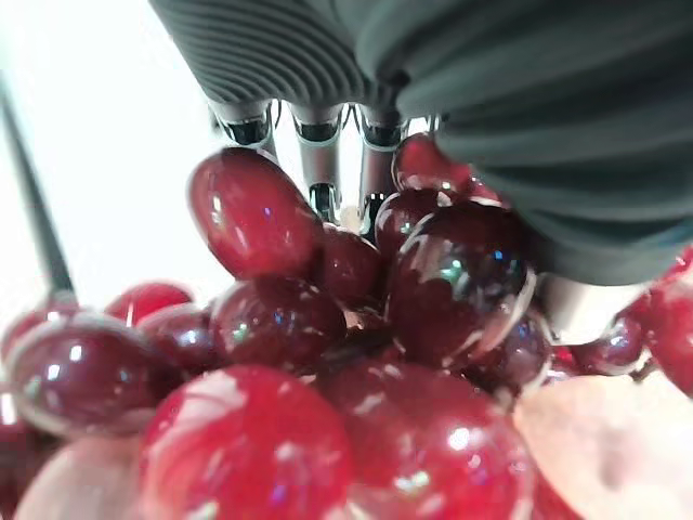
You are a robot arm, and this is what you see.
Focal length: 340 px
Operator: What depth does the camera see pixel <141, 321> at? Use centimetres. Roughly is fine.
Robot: It's about 9 cm away.
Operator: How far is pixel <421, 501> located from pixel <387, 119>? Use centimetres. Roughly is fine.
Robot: Somewhere around 11 cm.
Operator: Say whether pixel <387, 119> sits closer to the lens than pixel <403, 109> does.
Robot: No.
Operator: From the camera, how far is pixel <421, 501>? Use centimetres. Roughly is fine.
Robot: 6 cm, roughly.
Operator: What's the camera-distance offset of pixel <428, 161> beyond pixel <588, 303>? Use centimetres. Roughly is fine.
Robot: 5 cm more distance.
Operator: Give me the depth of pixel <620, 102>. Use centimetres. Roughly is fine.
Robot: That's 4 cm.
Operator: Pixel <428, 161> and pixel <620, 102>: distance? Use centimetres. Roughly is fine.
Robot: Approximately 9 cm.
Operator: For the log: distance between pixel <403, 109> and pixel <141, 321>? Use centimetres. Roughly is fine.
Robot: My estimate is 8 cm.
